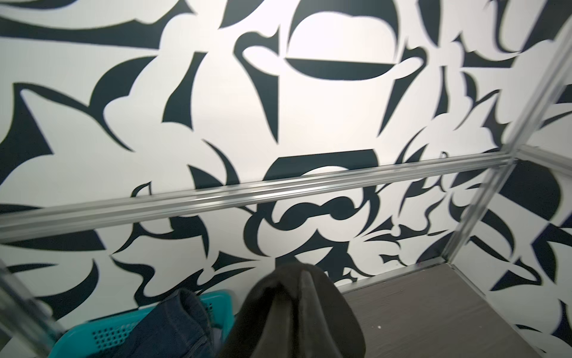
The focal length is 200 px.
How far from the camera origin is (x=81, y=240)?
36.1 centimetres

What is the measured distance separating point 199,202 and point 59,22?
276 mm

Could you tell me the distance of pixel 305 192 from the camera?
433 mm

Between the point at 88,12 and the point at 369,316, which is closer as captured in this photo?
the point at 88,12

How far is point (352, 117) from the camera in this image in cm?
41.0

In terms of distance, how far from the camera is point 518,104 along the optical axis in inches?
21.40

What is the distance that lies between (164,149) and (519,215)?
957 millimetres

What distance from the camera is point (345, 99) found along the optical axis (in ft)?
1.268

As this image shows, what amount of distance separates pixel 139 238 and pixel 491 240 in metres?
1.025

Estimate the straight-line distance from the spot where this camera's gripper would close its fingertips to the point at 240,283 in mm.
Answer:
528

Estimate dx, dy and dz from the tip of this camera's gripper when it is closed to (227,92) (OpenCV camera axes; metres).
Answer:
(-0.104, -0.169, 0.226)

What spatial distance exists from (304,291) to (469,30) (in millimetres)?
558

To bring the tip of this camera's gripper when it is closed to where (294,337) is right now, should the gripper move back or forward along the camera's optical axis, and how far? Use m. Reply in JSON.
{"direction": "back", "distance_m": 0.027}

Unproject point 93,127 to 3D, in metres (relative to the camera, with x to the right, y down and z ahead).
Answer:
(-0.290, -0.060, 0.290)

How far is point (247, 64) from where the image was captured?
31.0 cm

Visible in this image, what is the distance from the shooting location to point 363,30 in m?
0.336

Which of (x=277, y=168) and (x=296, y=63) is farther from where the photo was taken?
(x=277, y=168)

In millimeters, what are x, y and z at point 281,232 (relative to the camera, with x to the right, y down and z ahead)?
(-28, 144, 510)

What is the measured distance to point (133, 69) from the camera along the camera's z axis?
27.3cm

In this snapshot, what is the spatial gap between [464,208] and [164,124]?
3.032 feet

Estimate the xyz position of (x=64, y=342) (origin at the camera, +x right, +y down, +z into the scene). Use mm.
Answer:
(-480, 335, 422)

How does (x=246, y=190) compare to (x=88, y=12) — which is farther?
(x=246, y=190)

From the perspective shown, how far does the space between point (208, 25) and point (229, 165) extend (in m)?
0.206

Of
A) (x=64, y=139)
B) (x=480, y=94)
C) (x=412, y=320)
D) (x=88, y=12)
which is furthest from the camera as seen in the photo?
(x=412, y=320)

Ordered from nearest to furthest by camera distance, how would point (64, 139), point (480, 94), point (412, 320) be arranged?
point (64, 139) < point (480, 94) < point (412, 320)

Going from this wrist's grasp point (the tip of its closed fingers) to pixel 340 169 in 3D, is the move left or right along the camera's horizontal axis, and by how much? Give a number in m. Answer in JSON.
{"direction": "right", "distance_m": 0.112}

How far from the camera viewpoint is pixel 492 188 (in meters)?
0.654
